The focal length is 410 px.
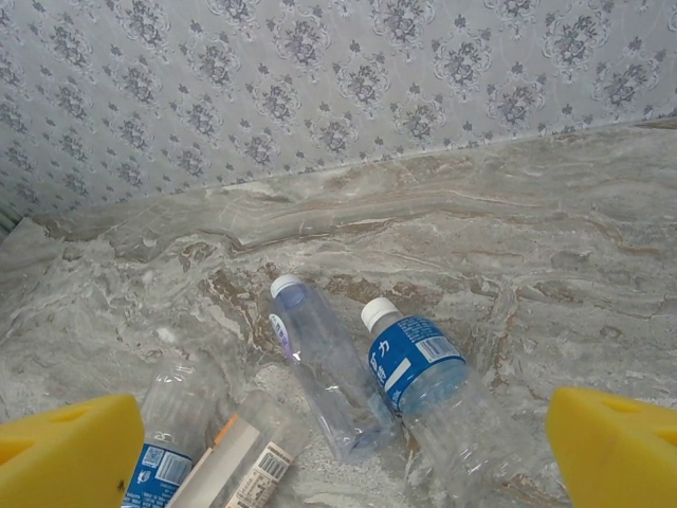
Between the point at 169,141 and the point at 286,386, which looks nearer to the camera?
the point at 286,386

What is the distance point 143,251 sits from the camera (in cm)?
57.7

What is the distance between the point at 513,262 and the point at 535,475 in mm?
187

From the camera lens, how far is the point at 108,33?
0.489 meters

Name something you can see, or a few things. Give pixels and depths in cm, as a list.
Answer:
- blue-labelled bottle (423, 370): 28.5 cm

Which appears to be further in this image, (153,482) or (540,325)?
(540,325)

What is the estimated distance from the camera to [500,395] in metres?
0.321

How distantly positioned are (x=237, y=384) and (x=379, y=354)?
161 mm

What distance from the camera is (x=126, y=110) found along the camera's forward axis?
57.0 cm

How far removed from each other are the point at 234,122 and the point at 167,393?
1.218 feet

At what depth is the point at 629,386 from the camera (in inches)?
11.77

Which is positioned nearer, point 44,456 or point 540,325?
point 44,456

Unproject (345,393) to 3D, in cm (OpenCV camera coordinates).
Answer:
(0.4, 10.8, 32.1)

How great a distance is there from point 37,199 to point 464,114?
0.740 meters

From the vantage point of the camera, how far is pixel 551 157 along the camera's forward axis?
1.544 ft

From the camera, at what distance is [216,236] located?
551mm

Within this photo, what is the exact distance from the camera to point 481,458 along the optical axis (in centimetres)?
28.5

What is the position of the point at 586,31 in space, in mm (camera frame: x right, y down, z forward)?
(258, -233, 427)
